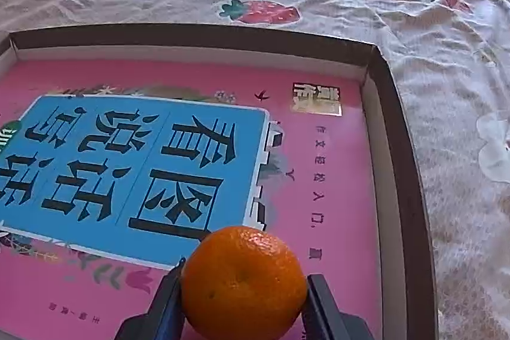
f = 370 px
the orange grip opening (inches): 1.4
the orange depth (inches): 3.9
